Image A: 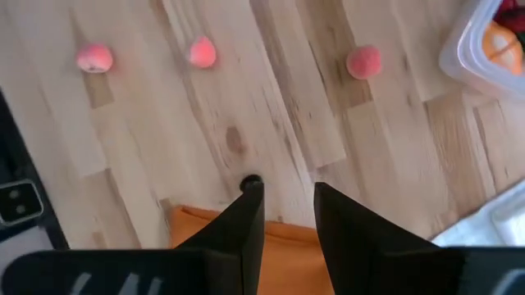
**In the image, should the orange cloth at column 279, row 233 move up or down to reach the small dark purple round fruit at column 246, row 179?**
Up.

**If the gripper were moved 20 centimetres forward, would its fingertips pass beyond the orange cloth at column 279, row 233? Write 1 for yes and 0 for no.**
1

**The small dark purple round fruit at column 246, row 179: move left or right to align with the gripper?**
Right.

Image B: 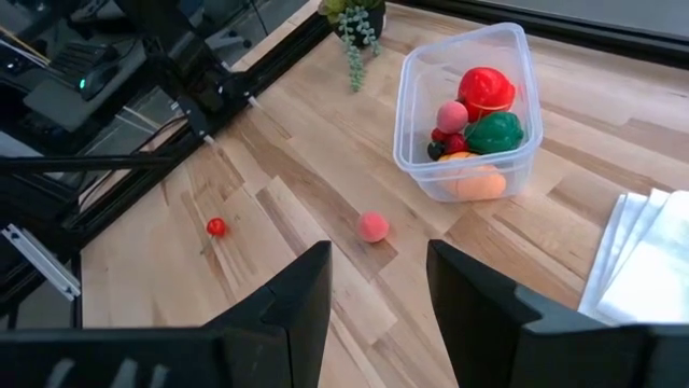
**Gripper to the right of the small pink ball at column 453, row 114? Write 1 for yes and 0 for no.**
0

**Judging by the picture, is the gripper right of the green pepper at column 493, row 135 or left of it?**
Left.

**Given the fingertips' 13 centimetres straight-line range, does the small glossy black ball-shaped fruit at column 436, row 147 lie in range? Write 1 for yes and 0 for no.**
0

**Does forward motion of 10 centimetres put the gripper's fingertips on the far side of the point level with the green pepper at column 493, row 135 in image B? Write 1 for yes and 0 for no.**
0

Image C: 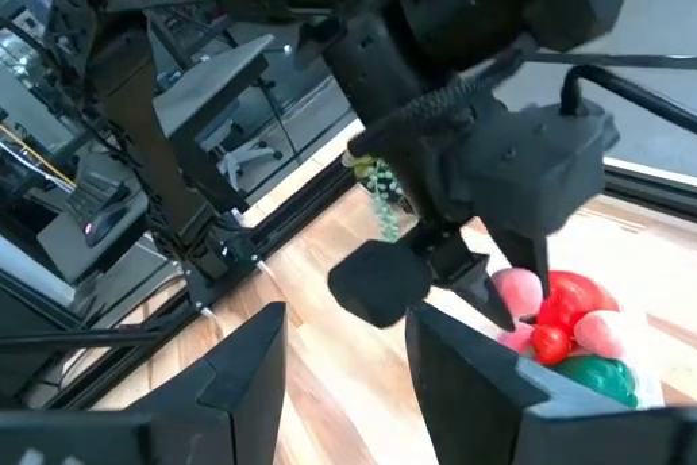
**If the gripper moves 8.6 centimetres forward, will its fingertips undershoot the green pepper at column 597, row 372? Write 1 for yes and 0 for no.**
1

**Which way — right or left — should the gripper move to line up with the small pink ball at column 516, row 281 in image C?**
Right.

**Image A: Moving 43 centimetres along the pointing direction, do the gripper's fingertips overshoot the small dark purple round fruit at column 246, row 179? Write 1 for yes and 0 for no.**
1

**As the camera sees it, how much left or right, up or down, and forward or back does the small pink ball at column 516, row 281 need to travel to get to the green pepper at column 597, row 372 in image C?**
5.3 centimetres right, 5.7 centimetres down and 0.3 centimetres forward.

